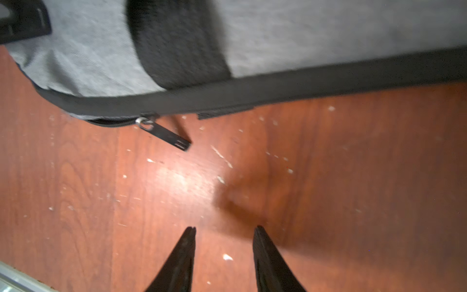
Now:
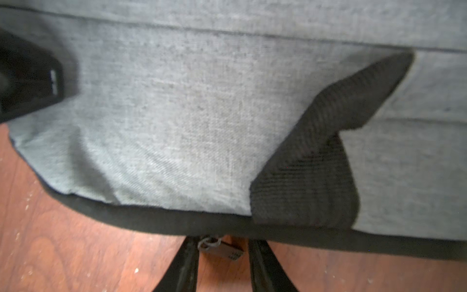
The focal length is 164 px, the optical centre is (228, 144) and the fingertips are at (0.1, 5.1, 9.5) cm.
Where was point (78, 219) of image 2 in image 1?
[81, 145]
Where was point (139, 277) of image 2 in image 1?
[128, 181]
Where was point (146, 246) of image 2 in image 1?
[127, 157]
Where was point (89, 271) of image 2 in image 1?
[96, 182]
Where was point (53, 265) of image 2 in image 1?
[75, 181]
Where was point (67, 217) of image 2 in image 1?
[75, 146]
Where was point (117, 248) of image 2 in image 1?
[109, 162]
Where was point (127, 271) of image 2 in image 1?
[119, 177]
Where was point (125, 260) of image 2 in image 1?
[116, 170]
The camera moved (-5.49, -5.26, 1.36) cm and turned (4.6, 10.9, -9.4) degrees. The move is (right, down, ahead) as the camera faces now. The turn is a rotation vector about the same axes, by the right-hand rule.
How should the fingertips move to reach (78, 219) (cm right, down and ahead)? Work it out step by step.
In image 1: (81, 145)
Lens distortion: small
With the camera's turn undone = (81, 145) rotated by (-4.6, -10.9, 9.4) degrees = (14, 127)
Parallax in y = 127 - 219 = -92 px
Pixels from centre = 127 - 144 = -17 px
Depth = (focal length · move down - pixels from centre · move ahead) / parallax = (164 · (-5.26) - (-17) · 1.36) / (-92) = (-862.64 - (-23.12)) / (-92) = -839.52 / (-92) = 9.1 cm
Right of the camera ≈ -8.4 cm
Down from the camera ≈ 3.9 cm
Offset = (right, down, depth) - fingertips = (-8.4, 3.9, 9.1) - (0.1, 5.1, 9.5) = (-8.5, -1.2, -0.4) cm
Between the fingers? no
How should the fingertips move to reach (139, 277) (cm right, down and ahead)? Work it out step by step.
In image 1: (128, 181)
Lens distortion: small
With the camera's turn undone = (128, 181) rotated by (-4.6, -10.9, 9.4) degrees = (69, 179)
Parallax in y = 179 - 277 = -98 px
Pixels from centre = 179 - 144 = 35 px
Depth = (focal length · move down - pixels from centre · move ahead) / parallax = (164 · (-5.26) - 35 · 1.36) / (-98) = (-862.64 - 47.6) / (-98) = -910.24 / (-98) = 9.3 cm
Right of the camera ≈ -5.0 cm
Down from the camera ≈ 7.1 cm
Offset = (right, down, depth) - fingertips = (-5.0, 7.1, 9.3) - (0.1, 5.1, 9.5) = (-5.1, 2.0, -0.2) cm
Between the fingers? no
